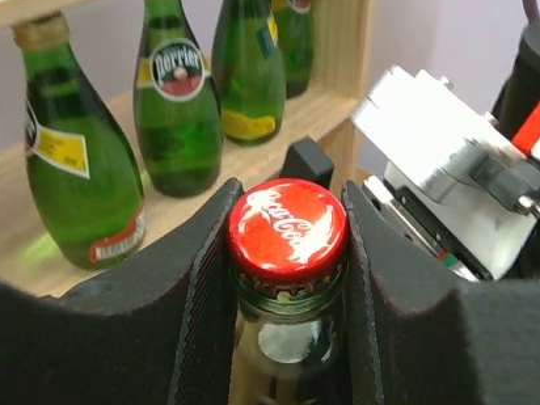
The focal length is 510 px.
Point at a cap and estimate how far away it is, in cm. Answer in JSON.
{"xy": [43, 33], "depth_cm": 27.5}
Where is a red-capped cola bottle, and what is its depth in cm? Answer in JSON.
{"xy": [289, 223], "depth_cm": 11.0}
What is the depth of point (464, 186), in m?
0.176
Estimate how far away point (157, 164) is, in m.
0.408
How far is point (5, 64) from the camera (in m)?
0.577
